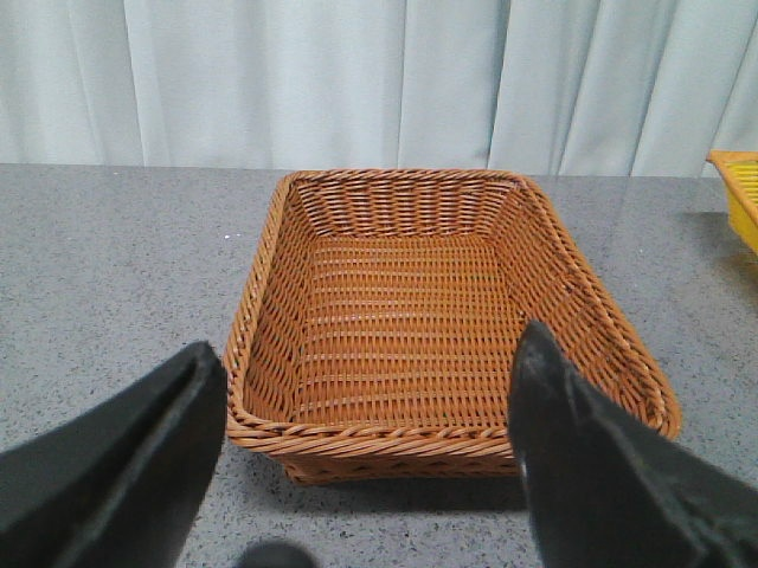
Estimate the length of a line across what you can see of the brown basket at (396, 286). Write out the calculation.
True span ≈ 24.4 cm
Edge pixels: (232, 330), (621, 314)
Span in pixels = √((621 - 232)² + (330 - 314)²) = 389 px
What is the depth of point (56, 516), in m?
0.063
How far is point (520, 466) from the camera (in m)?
0.106
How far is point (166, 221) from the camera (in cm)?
60.2
